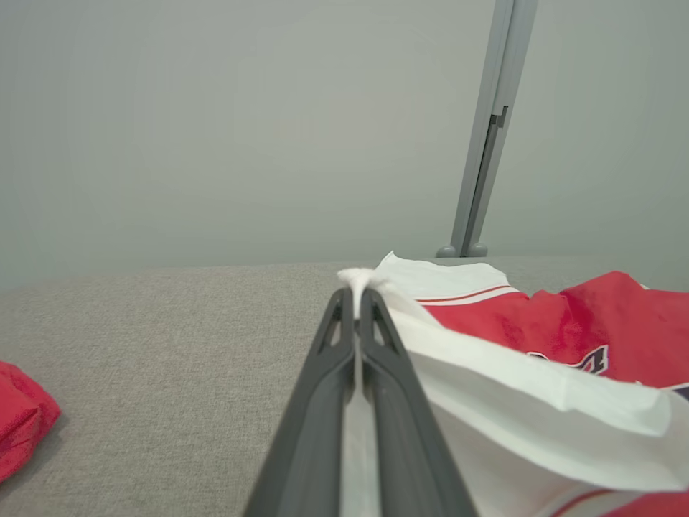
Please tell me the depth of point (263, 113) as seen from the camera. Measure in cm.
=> 56.4
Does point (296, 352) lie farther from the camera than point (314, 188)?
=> nope
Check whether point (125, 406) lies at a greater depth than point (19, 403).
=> yep
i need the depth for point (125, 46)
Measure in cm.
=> 50.6
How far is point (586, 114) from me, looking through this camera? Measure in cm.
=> 60.4
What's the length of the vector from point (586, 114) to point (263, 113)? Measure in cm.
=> 56.3
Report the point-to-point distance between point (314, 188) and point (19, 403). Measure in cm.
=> 50.3
